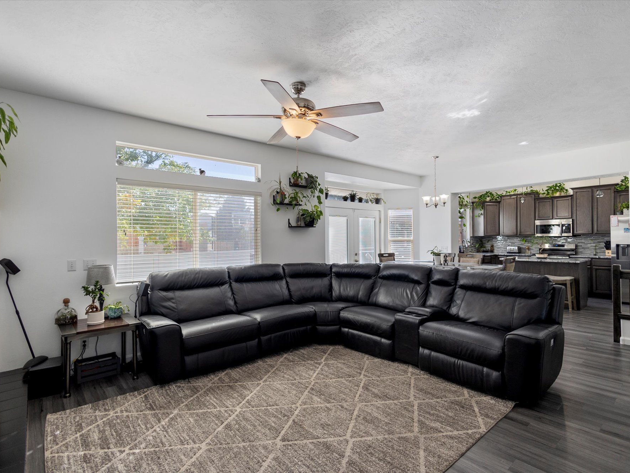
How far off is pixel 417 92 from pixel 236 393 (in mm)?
3295

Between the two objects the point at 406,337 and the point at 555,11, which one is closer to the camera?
the point at 555,11

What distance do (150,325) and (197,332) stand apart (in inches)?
16.7

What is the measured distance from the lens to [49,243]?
3424 mm

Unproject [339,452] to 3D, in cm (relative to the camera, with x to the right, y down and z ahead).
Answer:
(16, 137, 209)

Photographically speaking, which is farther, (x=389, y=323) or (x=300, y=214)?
(x=300, y=214)

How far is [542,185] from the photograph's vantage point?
7.63 metres

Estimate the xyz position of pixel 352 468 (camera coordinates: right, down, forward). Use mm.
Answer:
(225, 1366, 1938)

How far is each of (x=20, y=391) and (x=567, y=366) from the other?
4.89 meters

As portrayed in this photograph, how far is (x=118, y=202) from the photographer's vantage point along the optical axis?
12.7 ft

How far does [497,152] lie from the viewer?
550 cm

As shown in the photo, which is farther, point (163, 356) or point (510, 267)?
point (510, 267)

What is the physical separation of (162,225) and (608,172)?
6594 mm

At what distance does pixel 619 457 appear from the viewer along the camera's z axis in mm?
1933

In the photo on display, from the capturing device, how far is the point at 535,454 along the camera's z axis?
199 cm

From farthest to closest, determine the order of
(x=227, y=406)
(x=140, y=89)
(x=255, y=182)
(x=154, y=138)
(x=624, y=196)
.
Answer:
(x=624, y=196), (x=255, y=182), (x=154, y=138), (x=140, y=89), (x=227, y=406)

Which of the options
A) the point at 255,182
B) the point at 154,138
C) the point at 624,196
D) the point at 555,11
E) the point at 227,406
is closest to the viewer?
the point at 555,11

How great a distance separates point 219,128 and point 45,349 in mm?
3073

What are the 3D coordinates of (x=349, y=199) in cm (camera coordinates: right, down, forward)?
(77, -81, 721)

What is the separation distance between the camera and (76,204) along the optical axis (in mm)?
3571

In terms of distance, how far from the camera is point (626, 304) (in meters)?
5.98

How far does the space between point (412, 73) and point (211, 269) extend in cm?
312

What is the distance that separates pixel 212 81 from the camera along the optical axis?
3052 mm
